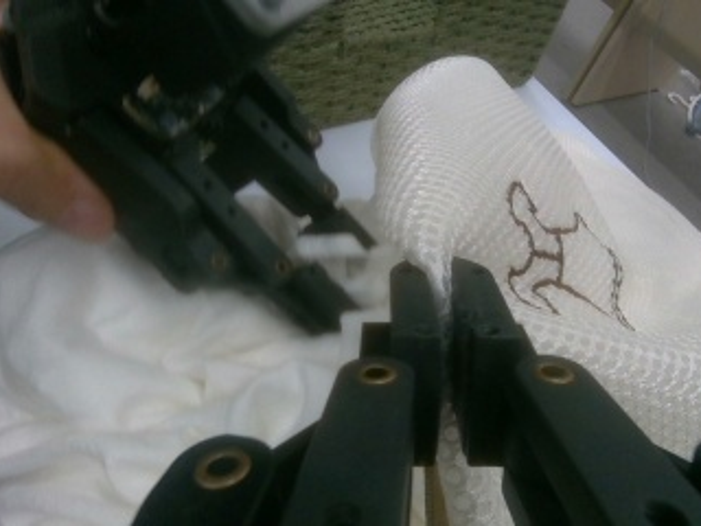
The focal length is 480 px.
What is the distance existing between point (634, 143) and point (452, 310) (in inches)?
76.10

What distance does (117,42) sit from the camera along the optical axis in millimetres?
119

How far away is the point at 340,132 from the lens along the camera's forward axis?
37.6 cm

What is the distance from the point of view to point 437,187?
12.4 centimetres

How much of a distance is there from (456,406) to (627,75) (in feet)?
6.433

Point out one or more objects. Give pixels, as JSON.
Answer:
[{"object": "mesh bag", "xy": [498, 141]}]

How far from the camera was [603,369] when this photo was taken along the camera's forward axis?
0.119 metres

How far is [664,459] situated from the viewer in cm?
4.9

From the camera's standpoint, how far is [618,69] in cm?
158.6

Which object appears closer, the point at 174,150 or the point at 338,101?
the point at 174,150

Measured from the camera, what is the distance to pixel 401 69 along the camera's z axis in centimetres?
36.5

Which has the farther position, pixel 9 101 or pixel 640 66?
pixel 640 66

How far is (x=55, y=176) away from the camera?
0.413 feet

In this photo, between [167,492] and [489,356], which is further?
[489,356]

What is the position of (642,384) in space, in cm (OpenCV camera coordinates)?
(7.9, 3.3, 12.2)

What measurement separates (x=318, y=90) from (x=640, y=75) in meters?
1.794

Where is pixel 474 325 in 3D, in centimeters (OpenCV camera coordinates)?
(2.0, 1.0, 7.7)

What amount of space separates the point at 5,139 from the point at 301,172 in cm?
8.5
